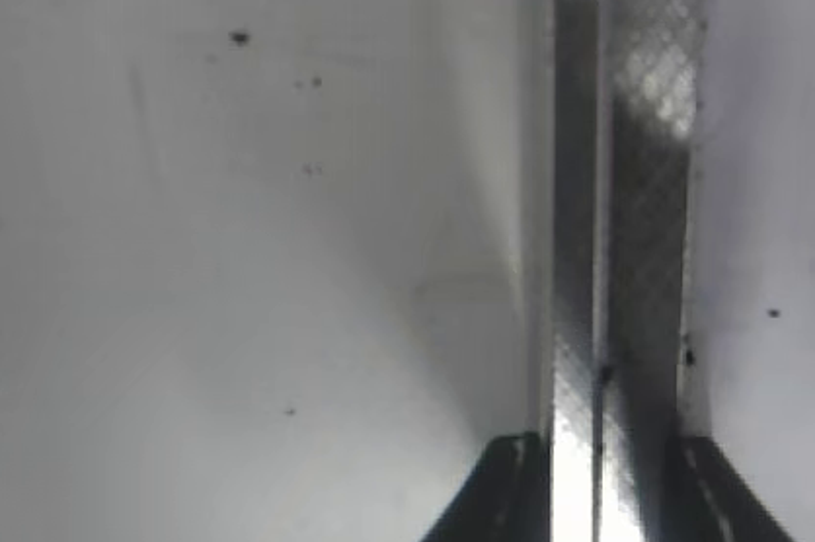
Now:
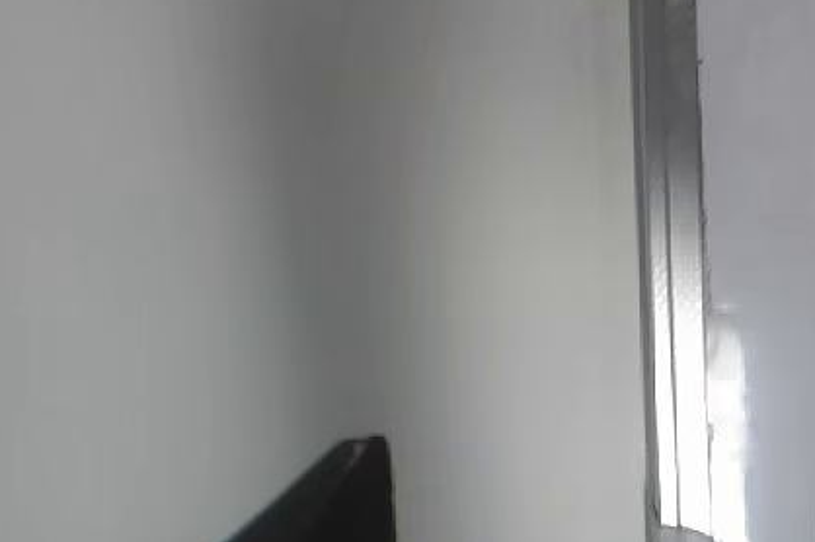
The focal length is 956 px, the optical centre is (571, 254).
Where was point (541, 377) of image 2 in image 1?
out of view
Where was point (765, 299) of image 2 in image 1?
out of view
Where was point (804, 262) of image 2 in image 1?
out of view
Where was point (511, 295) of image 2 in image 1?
out of view
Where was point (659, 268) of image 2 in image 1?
out of view
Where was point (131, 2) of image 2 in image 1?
out of view
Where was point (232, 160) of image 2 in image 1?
out of view
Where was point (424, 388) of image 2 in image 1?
out of view
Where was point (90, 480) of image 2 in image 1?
out of view
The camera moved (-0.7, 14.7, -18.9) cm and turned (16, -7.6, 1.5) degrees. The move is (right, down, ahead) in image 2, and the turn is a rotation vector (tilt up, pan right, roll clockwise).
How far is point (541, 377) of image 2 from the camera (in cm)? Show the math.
In image 1: out of view, so can't triangulate
Depth ≈ 31.9 cm
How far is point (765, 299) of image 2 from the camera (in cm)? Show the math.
In image 1: out of view, so can't triangulate
Depth ≈ 31.5 cm
